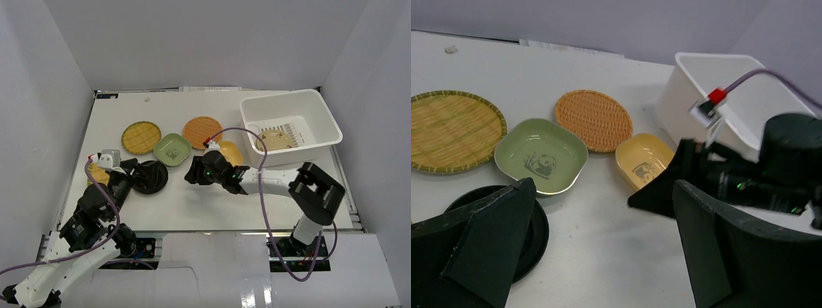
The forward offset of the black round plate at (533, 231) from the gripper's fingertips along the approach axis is 6.9 cm.
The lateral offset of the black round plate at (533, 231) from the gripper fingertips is 11.2 cm to the left.
